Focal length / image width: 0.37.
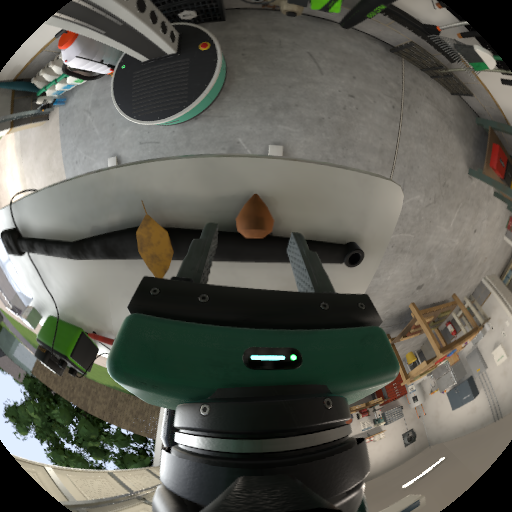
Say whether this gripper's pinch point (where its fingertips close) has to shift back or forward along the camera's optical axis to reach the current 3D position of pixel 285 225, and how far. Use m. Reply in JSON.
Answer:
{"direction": "forward", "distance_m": 0.051}

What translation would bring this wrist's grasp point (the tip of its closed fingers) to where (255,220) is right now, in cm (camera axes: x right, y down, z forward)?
(0.1, -1.7, 1.0)

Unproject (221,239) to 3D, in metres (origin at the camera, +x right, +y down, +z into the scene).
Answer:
(-0.037, -0.018, 0.201)

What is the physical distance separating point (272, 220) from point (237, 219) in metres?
0.034

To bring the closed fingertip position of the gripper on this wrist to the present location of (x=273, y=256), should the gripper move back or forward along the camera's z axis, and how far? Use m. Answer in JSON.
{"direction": "forward", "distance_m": 0.052}

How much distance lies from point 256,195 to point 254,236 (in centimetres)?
4.3

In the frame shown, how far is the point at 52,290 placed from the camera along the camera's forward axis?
283 millimetres

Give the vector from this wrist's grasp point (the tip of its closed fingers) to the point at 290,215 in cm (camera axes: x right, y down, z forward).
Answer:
(4.0, -2.9, 4.4)

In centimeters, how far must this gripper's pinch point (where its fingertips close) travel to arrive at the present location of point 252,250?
4.7

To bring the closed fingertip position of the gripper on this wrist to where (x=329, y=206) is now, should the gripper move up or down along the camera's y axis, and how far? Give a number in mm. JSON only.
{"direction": "up", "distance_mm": 40}

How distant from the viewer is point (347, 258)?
0.220 metres

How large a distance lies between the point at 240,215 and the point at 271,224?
0.032 meters

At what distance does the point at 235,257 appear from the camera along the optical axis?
0.214 meters

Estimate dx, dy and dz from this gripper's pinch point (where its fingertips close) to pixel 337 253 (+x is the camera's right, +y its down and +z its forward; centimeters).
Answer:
(10.2, 1.3, 5.6)

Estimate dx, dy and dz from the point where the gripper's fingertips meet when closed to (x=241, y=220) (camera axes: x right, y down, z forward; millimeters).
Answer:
(-12, -17, 14)

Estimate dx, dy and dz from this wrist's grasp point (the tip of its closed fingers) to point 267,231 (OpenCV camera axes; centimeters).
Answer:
(1.3, -0.7, 1.8)

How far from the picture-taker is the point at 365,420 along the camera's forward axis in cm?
297.6

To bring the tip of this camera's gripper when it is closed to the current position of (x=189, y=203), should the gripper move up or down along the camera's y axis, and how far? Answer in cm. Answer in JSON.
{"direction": "up", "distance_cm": 4.2}

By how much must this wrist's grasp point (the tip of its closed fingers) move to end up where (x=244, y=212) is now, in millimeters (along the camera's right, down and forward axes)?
(-9, -25, 15)

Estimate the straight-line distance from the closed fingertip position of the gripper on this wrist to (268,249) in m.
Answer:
0.050
